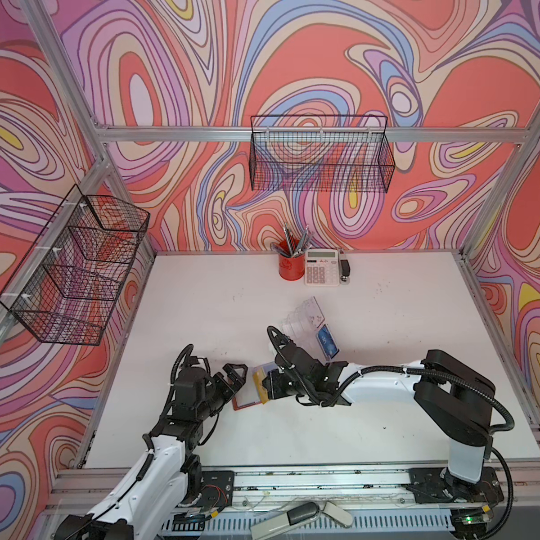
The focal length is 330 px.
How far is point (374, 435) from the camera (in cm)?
82.7
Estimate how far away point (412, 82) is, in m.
0.86
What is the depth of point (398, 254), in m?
1.25
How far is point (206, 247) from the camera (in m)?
1.27
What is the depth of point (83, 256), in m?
0.83
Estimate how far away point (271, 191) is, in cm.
109.6
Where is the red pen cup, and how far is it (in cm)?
(291, 257), 107.7 cm
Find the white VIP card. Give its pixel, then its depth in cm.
(311, 304), 96.8 cm
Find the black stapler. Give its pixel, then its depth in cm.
(345, 268), 113.1 cm
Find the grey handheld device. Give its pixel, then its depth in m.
(308, 509), 0.672 m
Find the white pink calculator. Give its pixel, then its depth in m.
(321, 266), 1.176 m
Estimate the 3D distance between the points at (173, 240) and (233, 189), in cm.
33.2
